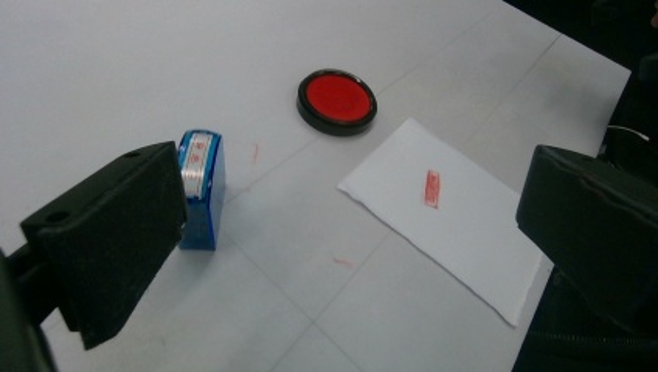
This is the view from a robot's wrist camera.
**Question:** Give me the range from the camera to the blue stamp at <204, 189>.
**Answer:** 16.0 cm.

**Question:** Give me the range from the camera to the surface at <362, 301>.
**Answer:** 20.4 cm.

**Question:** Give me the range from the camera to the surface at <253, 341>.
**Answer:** 17.8 cm.

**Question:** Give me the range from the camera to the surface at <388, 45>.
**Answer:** 37.0 cm.

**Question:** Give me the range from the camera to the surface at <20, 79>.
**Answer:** 23.7 cm.

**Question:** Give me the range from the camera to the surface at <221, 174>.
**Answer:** 19.3 cm.

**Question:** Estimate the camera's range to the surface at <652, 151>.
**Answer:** 78.3 cm.

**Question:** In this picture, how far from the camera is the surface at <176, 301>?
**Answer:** 18.1 cm.

